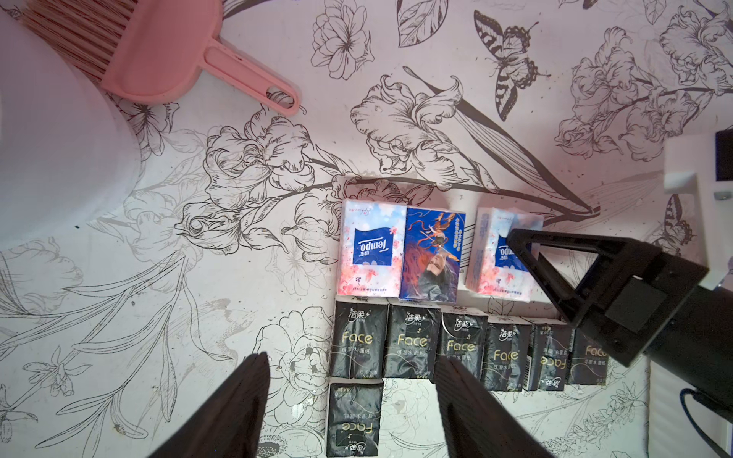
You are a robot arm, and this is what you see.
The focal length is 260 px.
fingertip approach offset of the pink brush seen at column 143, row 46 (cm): 17
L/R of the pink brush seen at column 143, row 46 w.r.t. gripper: left
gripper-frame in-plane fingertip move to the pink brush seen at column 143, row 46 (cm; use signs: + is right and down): -16, -11
